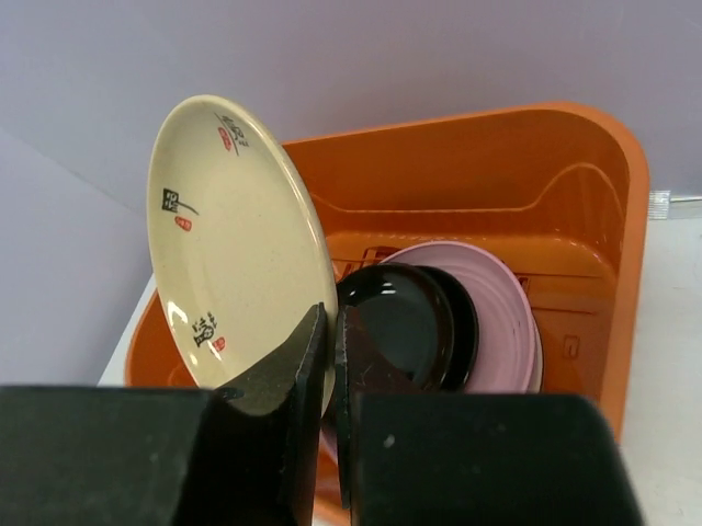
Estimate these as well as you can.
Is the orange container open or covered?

The orange container is open at the top.

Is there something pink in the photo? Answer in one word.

Yes

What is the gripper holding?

It is holding a cream plate with dark and red markings by its edge.

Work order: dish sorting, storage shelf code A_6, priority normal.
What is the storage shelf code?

A_6

What distance is the bin seen at (x=461, y=164) from the camera at in cm?

35.1 cm.

Between point (x=368, y=227) and the spot seen at (x=236, y=241), which is at greater depth?

Point (x=368, y=227).

